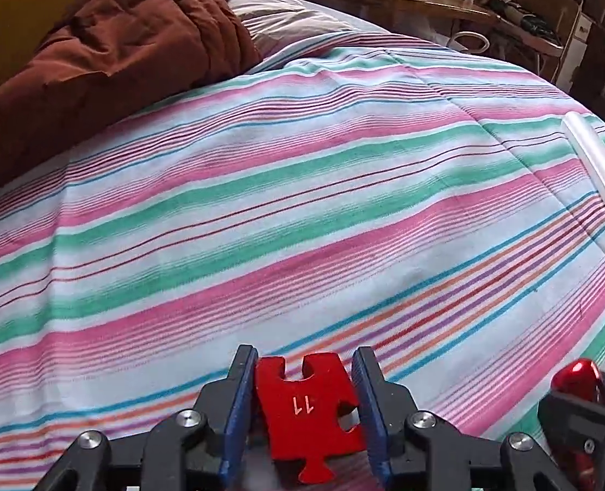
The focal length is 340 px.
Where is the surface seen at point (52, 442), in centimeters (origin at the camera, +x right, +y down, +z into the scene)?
(-10.2, 7.8, 8.9)

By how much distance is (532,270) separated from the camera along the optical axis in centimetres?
15.3

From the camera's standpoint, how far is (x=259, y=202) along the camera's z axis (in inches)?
6.89

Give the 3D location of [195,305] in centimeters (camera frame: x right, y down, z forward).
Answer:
(-4.6, 2.5, 13.6)

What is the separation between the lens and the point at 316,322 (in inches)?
5.28

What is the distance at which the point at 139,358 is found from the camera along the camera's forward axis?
119 mm

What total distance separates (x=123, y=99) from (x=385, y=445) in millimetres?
279

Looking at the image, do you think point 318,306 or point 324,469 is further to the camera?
point 318,306

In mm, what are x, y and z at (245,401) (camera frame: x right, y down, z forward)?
(-17, 45, 89)

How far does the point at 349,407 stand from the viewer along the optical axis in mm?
102

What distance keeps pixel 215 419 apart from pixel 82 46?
31.3 cm

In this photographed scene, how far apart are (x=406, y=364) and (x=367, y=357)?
2.6 cm

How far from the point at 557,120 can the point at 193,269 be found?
1.336 ft

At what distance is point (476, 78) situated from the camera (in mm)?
322

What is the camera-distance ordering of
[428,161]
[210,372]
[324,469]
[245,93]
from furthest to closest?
[245,93] > [428,161] > [210,372] > [324,469]

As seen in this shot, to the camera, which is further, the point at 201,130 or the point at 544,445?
the point at 201,130

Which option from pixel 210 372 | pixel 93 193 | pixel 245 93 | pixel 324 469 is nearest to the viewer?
pixel 324 469

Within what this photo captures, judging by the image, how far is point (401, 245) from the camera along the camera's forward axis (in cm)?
16.0

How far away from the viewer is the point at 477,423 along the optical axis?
0.105 meters

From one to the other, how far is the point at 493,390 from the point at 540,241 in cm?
10.7

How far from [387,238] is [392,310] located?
4.0 centimetres

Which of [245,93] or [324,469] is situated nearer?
[324,469]

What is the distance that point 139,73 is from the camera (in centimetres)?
22.0
